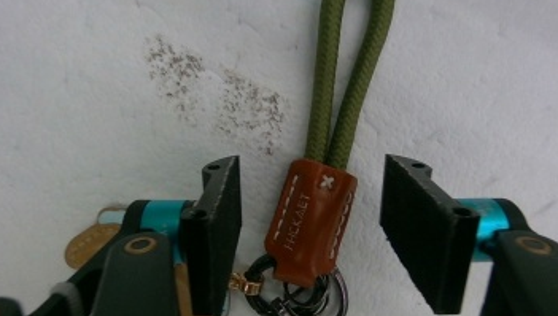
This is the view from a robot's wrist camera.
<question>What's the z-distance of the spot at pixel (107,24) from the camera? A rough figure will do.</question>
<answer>About 12 cm</answer>
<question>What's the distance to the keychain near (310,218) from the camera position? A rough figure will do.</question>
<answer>About 11 cm</answer>
